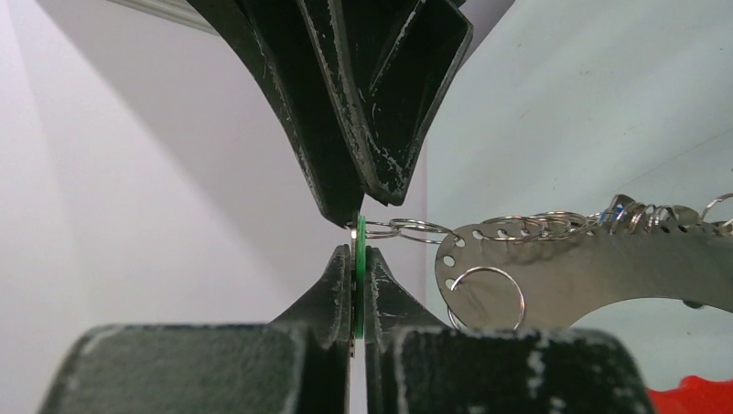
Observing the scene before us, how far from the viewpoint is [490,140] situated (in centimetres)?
67.5

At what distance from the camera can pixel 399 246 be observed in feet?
2.64

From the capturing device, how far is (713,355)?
30.9 cm

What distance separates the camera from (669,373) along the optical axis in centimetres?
33.4

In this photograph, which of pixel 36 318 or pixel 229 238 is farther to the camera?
pixel 229 238

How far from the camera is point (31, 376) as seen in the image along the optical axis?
0.52 metres

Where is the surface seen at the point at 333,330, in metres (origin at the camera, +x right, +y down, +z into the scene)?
(-0.006, 0.023, 0.074)

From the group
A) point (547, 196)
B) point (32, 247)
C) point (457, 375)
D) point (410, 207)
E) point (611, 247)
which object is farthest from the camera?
point (410, 207)

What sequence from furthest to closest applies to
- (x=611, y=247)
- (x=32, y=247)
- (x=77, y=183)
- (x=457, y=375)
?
(x=77, y=183)
(x=32, y=247)
(x=611, y=247)
(x=457, y=375)

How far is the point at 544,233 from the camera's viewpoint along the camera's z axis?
151 mm

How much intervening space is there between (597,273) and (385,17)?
126 millimetres

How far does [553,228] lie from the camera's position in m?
0.15

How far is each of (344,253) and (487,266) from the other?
0.05 metres

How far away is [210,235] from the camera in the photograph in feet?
2.23

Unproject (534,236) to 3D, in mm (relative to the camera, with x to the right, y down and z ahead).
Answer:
(64, 11, 150)

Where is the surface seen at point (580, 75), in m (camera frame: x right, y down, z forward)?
(0.278, -0.171, 0.509)

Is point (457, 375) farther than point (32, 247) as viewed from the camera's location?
No

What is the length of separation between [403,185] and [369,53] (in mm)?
46

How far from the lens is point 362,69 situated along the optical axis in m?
0.13

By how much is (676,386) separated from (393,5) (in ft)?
1.25

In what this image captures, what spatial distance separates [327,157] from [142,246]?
0.61 m

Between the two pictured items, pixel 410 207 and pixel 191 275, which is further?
pixel 410 207

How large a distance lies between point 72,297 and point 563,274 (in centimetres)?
66.4
